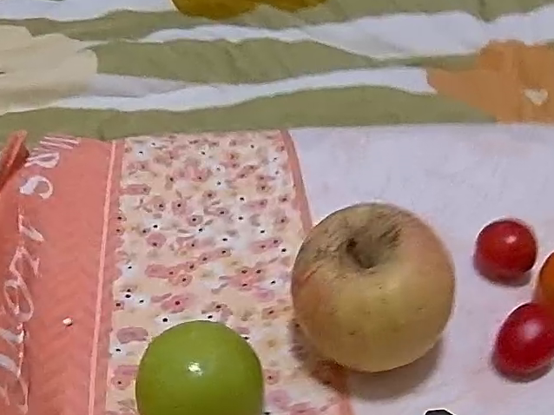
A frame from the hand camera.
With image x growing to the right, if the target is the pale apple located at (x=371, y=274) and the gripper is at the green apple located at (x=197, y=376), is the error (target x minus gripper x) positive or negative?
A) negative
B) positive
B
Starting a slow upward pan at the bottom of the picture, which would a viewer see before the other: the green apple located at (x=197, y=376) or the pale apple located at (x=371, y=274)?
A) the green apple
B) the pale apple
A
To centre the pale apple located at (x=371, y=274) in view, should the wrist camera pan left or right?
A) left
B) right
B
